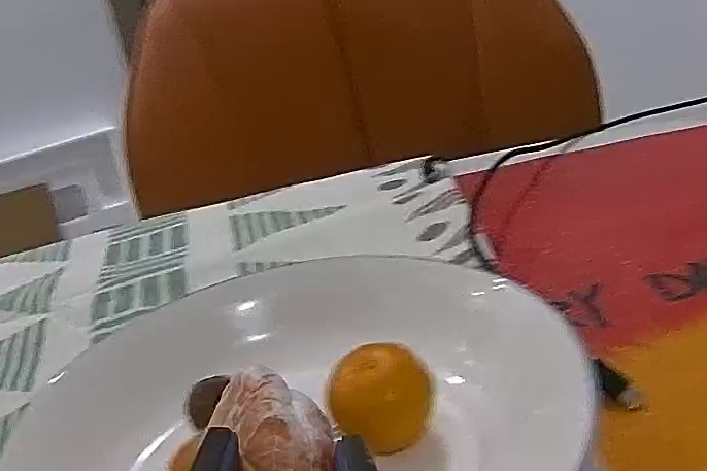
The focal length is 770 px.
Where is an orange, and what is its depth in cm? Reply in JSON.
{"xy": [378, 396], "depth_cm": 25.2}
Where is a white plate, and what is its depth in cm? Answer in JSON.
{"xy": [517, 345], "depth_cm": 26.2}
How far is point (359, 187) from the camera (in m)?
0.506
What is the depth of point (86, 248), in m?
0.519
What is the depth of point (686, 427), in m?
0.249
